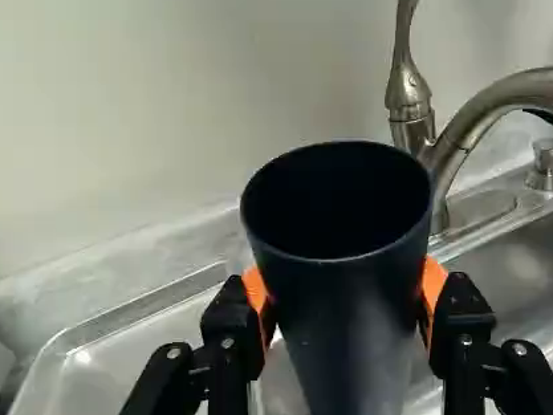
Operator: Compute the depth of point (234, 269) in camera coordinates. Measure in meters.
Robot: 0.437 meters
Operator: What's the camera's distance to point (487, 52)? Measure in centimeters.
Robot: 39.4 centimeters
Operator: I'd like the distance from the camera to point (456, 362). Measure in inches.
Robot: 4.1 inches
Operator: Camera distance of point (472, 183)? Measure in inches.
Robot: 17.0 inches
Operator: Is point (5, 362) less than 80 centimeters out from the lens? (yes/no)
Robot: yes
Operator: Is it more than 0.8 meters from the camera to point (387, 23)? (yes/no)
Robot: no
